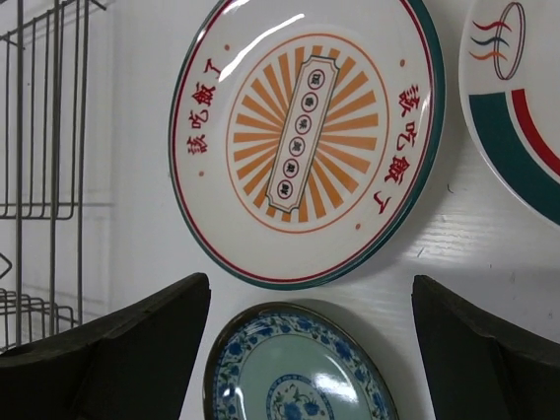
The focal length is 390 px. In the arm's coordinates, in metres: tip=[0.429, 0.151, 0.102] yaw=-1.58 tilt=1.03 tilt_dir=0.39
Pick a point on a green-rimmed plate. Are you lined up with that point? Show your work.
Green-rimmed plate: at (308, 112)
Spot straight below the gripper: (392, 273)
Offset right in the image ≈ -0.054 m
Offset up in the image ≈ 0.101 m
Image right, in the arm's axes = (cos(yaw), sin(yaw)) = (cos(-1.58), sin(-1.58)) = (-0.009, -1.000)
Image up, in the arm's axes = (-sin(yaw), cos(yaw)) = (1.000, -0.009)
Move = offset right × image right + offset up × image up = -0.054 × (-0.009, -1.000) + 0.101 × (1.000, -0.009) = (0.101, 0.053) m
New position = tip + move = (0.429, 0.151) + (0.101, 0.053) = (0.530, 0.204) m
Length of the move = √(0.101² + 0.053²) = 0.114 m
Lined up (within 0.02 m)? 0.114 ≥ 0.02, so no
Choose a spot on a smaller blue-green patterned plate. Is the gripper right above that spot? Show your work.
Smaller blue-green patterned plate: at (299, 401)
Spot straight below the gripper: (392, 273)
Offset right in the image ≈ -0.064 m
Offset up in the image ≈ -0.084 m
Image right, in the arm's axes = (cos(yaw), sin(yaw)) = (cos(-1.58), sin(-1.58)) = (-0.009, -1.000)
Image up, in the arm's axes = (-sin(yaw), cos(yaw)) = (1.000, -0.009)
Move = offset right × image right + offset up × image up = -0.064 × (-0.009, -1.000) + (-0.084) × (1.000, -0.009) = (-0.083, 0.065) m
New position = tip + move = (0.429, 0.151) + (-0.083, 0.065) = (0.346, 0.216) m
Length of the move = √((-0.083)² + 0.065²) = 0.105 m
Lined up (within 0.02 m)? 0.105 ≥ 0.02, so no
